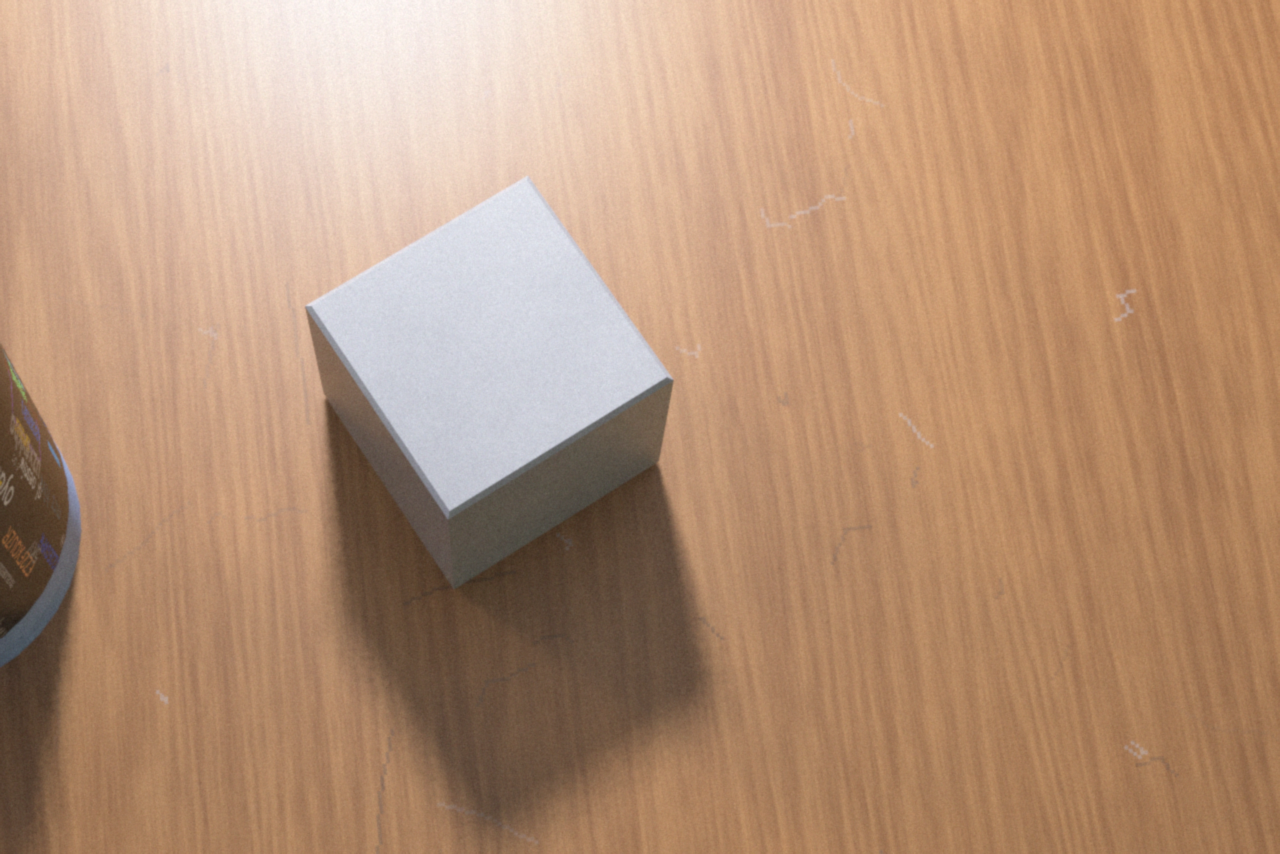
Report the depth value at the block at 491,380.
About 453 millimetres
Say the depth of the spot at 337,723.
About 482 millimetres
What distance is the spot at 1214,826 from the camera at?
About 484 millimetres
